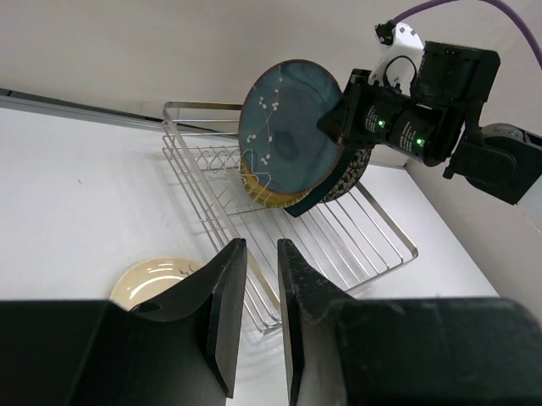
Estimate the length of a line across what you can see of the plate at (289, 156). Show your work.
True span ≈ 22.8 cm
Edges: (287, 61), (293, 204)
Span in pixels = sqrt((293 - 287)^2 + (204 - 61)^2) = 143 px
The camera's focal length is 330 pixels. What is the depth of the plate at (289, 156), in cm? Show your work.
Depth = focal length * true span / span in pixels = 330 * 22.8 / 143 = 52.6 cm
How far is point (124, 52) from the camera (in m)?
0.565
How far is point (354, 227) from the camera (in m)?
0.713
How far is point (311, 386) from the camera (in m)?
0.063
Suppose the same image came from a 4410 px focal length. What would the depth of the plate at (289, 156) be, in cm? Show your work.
Depth = focal length * true span / span in pixels = 4410 * 22.8 / 143 = 703.1 cm
